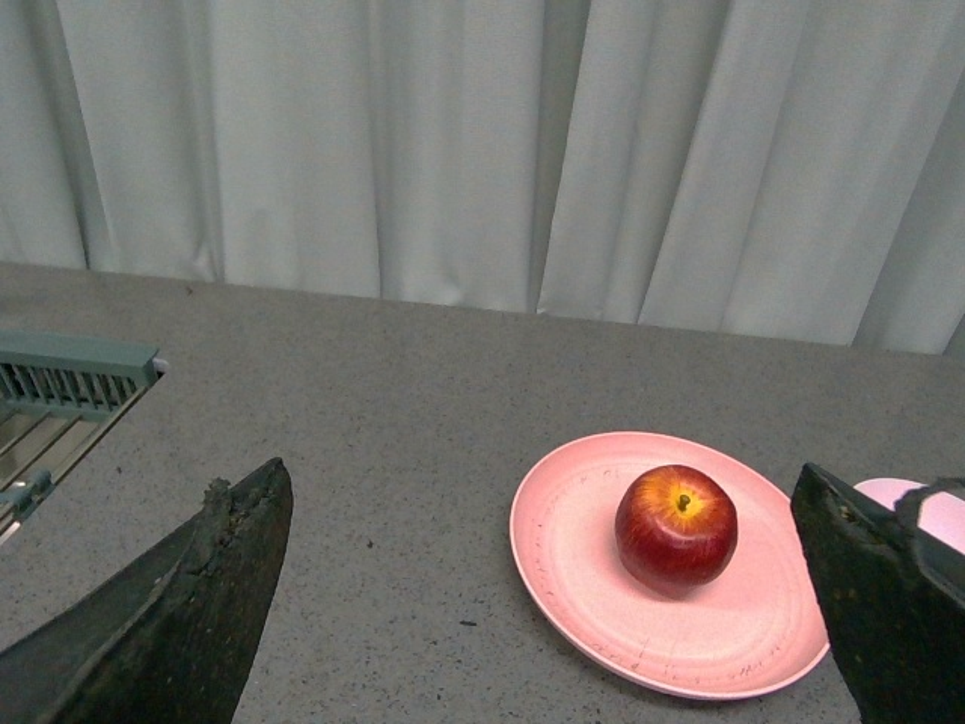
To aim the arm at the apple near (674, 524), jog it 113 mm to the right and 208 mm down.
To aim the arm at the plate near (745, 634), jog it 164 mm to the right and 279 mm down.
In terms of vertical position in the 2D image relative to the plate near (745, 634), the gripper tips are further up.
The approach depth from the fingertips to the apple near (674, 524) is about 202 mm.
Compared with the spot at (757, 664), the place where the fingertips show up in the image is higher.
